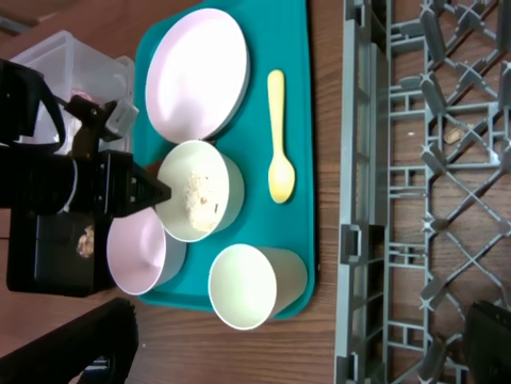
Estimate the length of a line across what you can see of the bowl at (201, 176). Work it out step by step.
Actual span: about 11.8 cm
Edge pixels: (199, 239), (202, 141)
Apparent span = sqrt((202 - 199)^2 + (239 - 141)^2) = 98 px
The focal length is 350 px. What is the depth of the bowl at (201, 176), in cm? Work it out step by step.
Depth = focal length * actual span / apparent span = 350 * 11.8 / 98 = 42.1 cm
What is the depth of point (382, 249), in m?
0.324
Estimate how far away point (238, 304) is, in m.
0.328
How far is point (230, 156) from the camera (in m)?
0.441
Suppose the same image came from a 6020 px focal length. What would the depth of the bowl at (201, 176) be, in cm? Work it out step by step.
Depth = focal length * actual span / apparent span = 6020 * 11.8 / 98 = 724.9 cm
